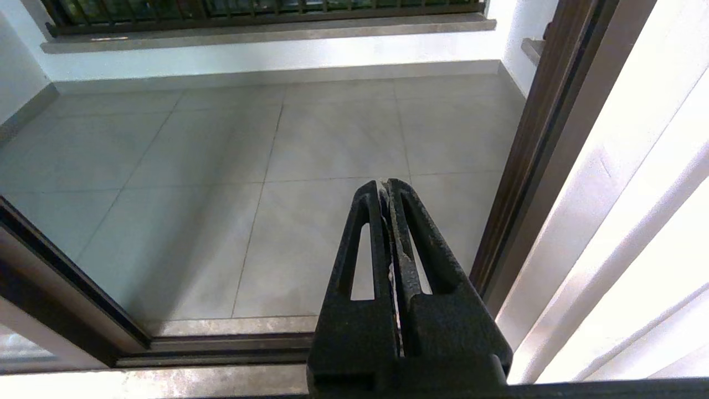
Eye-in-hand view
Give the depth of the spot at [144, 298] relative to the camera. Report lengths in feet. about 3.7 feet
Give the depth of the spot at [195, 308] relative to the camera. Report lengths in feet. about 3.6 feet
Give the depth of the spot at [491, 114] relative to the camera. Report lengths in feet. about 5.4 feet
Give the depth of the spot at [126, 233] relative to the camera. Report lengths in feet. about 4.3 feet
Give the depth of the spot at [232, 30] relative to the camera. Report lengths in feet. about 6.3 feet
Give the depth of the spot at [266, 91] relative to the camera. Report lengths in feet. about 6.1 feet
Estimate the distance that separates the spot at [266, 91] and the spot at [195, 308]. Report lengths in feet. about 3.9 feet
